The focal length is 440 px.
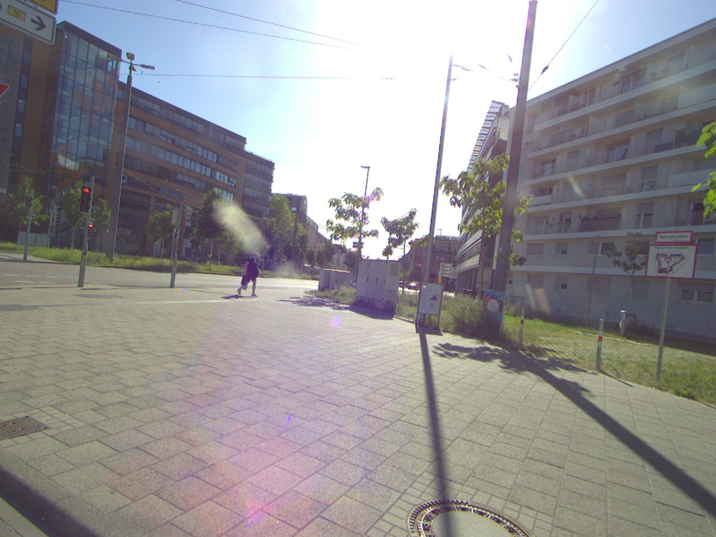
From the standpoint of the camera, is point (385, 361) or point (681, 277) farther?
point (681, 277)

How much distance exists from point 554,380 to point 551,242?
1555 inches

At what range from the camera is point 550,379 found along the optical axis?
284 inches

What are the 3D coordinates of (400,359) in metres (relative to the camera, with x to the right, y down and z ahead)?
(0.72, 1.48, 7.48)

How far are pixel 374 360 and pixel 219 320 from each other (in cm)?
422

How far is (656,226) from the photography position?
34235mm

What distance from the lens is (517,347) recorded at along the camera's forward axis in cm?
1049

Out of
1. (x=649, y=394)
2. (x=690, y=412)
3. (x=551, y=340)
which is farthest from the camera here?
(x=551, y=340)

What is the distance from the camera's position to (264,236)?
154ft

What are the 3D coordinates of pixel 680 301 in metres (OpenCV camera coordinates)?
(23.13, 2.31, 32.76)

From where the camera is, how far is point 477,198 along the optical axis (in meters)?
15.3

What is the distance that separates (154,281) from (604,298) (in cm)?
3507

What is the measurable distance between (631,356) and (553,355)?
11.0ft

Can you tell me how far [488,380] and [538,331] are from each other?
10.9 metres

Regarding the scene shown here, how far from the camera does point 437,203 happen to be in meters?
13.2

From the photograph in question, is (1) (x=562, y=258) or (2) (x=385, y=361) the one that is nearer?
(2) (x=385, y=361)

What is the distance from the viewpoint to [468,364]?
774 centimetres

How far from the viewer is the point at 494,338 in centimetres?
1175

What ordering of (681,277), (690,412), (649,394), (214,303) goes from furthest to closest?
(214,303), (681,277), (649,394), (690,412)

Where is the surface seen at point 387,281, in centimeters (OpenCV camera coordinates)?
(111, 46, 1667)

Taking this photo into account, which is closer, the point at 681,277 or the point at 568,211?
the point at 681,277

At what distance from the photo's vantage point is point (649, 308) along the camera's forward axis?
113ft

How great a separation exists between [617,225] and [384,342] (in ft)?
113
